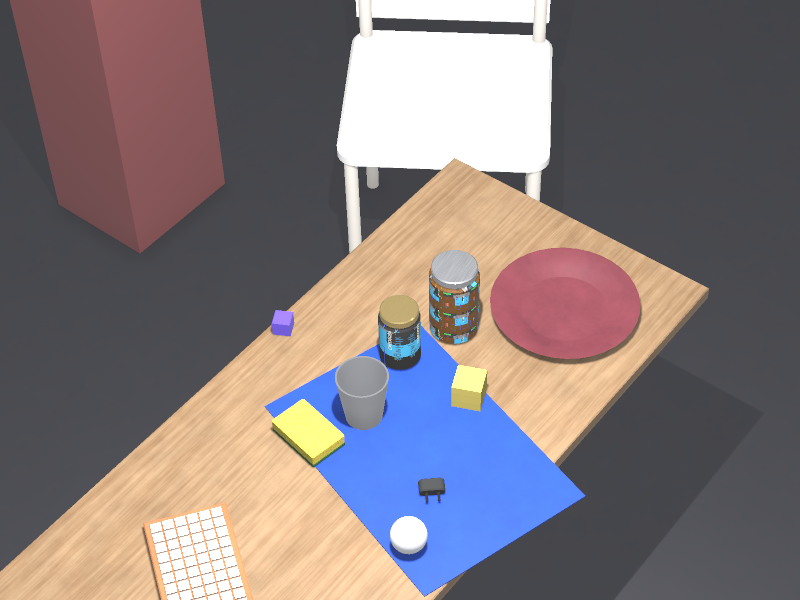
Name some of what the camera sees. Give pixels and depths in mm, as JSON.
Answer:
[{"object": "cup", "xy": [362, 390], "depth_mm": 2695}, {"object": "charger", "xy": [431, 487], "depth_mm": 2576}]

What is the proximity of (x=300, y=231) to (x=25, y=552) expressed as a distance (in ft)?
4.992

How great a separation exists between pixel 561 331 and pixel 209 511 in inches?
26.51

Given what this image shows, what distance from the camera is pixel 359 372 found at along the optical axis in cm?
266.9

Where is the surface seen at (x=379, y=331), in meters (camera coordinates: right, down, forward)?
(-0.033, 0.051, 2.715)

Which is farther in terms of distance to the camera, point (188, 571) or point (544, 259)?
point (544, 259)

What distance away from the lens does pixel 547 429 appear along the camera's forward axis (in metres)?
2.671

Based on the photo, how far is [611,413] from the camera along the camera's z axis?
11.581ft

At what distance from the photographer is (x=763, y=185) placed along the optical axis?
3.986 meters

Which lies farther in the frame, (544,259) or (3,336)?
(3,336)

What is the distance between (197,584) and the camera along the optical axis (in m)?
2.468

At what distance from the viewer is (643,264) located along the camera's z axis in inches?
114.58

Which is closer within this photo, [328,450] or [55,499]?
[328,450]

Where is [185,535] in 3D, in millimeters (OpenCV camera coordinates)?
(-326, 358, 2529)

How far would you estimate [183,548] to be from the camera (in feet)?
8.239

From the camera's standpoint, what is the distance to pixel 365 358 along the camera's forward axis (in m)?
2.649

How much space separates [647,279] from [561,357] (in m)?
0.253

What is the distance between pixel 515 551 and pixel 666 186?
3.647 feet
